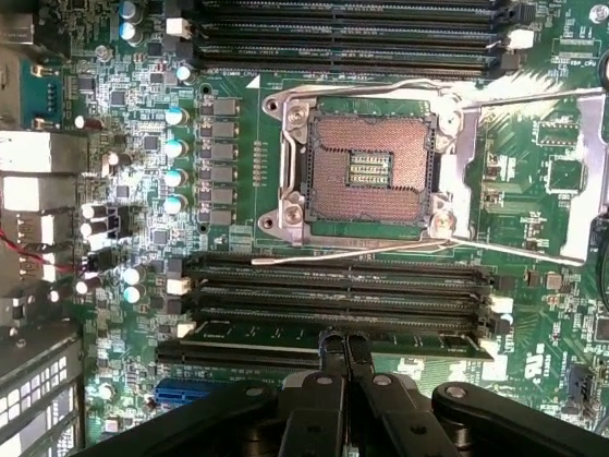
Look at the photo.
the empty processor socket at (368, 168) distance from lens ... 20.2 centimetres
sensor-to-point (5, 213) distance ... 19.1 centimetres
dist the green motherboard at (553, 173) to point (106, 180) ... 21.6 centimetres
the green motherboard at (553, 173) distance from viewpoint ... 19.7 centimetres
point (297, 3) z distance from camera ... 19.4 centimetres
point (157, 14) camera range ... 20.1 centimetres
point (480, 133) camera range ... 19.7 centimetres
